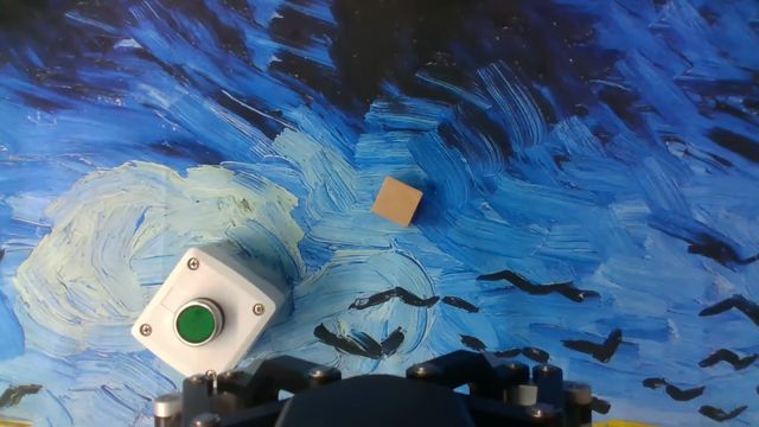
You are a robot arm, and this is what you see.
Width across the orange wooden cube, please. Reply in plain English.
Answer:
3.1 centimeters wide.
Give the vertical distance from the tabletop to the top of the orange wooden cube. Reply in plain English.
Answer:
It reaches 2.9 centimeters.
